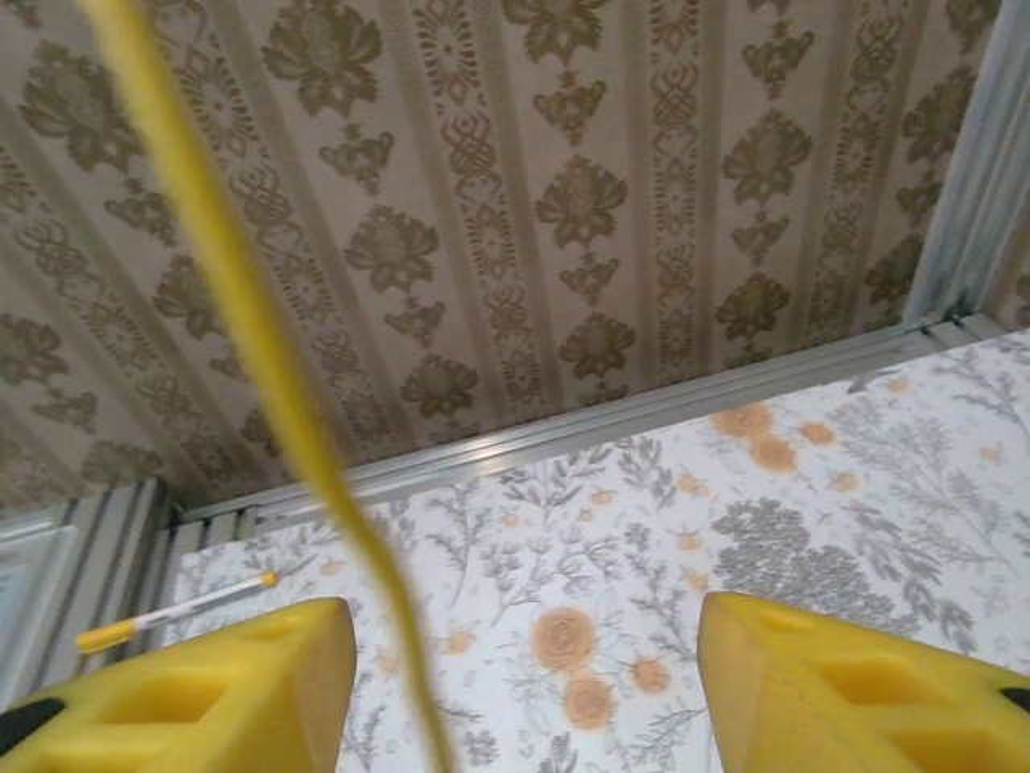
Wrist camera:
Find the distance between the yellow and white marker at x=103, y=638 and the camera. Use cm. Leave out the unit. 43.4
